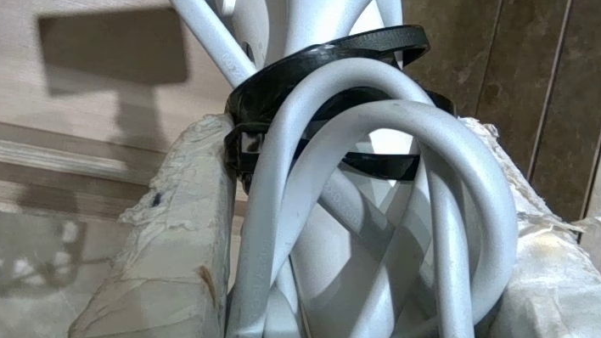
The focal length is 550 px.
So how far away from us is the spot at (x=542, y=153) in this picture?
I'd estimate 0.422 metres.
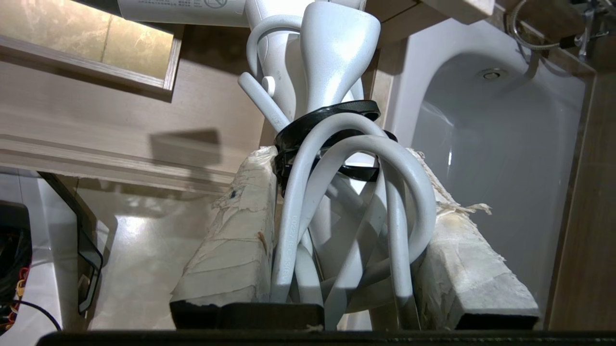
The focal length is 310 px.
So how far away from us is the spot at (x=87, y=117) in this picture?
I'd estimate 0.621 metres.
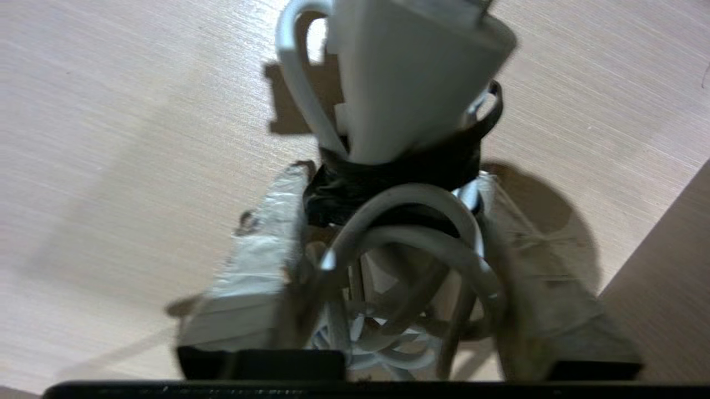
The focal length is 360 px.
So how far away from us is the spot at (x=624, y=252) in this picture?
I'd estimate 0.237 metres.
